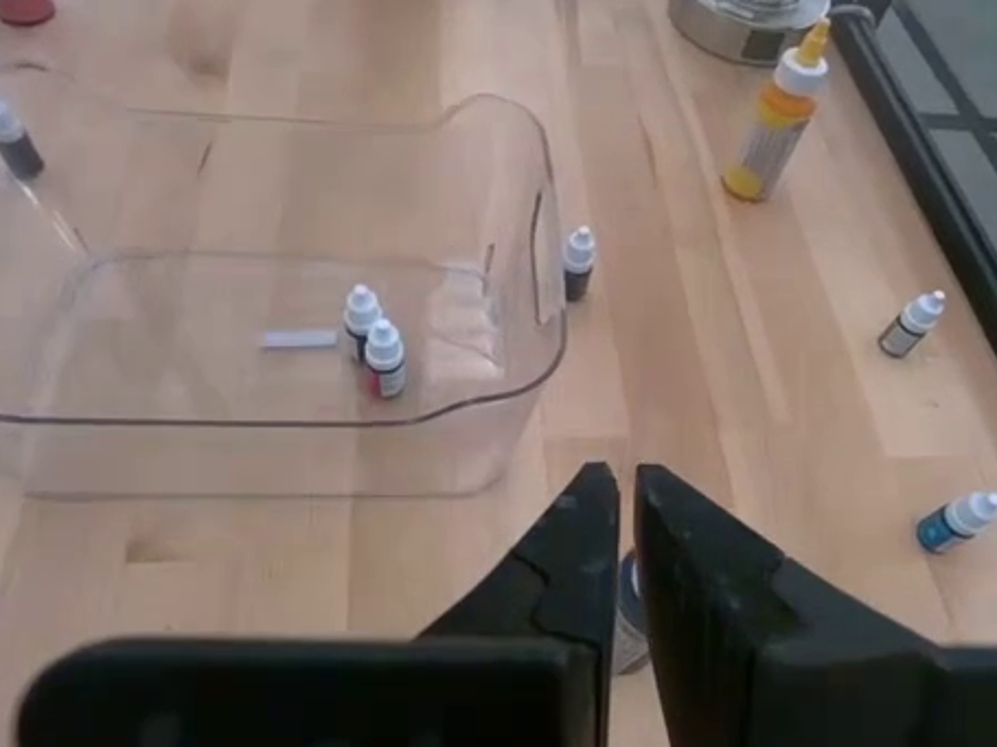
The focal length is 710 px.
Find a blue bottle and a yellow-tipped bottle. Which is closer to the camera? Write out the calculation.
Blue bottle: at (958, 522), depth ≈ 32.7 cm
Yellow-tipped bottle: at (798, 77), depth ≈ 40.3 cm
Comparison: 32.7 < 40.3
Closer to the camera: blue bottle
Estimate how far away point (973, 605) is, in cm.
33.4
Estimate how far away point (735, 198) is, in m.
0.474
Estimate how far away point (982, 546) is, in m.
0.352
